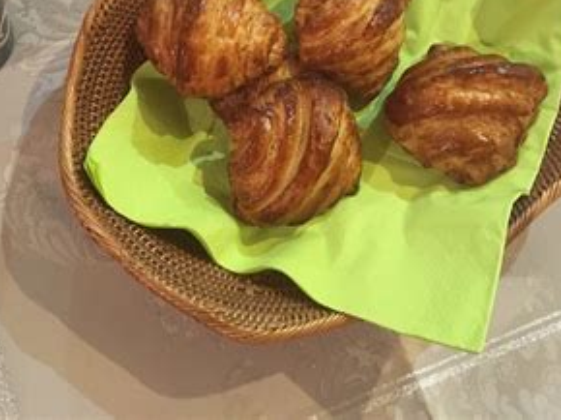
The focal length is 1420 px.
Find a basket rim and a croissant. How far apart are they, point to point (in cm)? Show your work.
Basket rim: pixel (333, 318), depth ≈ 81.2 cm
Croissant: pixel (465, 111), depth ≈ 83.0 cm
Difference in the image plane ≈ 14.1 cm
Depth difference = 83.0 − 81.2 = 1.8 cm
Distance = √(difference in the image plane² + depth difference²) = √(14.1² + 1.8²) = 14.2 cm
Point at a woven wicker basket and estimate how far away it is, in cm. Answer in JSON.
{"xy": [122, 57], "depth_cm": 89.8}
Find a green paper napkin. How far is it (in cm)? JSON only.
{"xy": [395, 202], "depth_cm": 86.6}
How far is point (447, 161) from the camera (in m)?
0.840
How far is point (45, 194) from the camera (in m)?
0.926
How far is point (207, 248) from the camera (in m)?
0.839
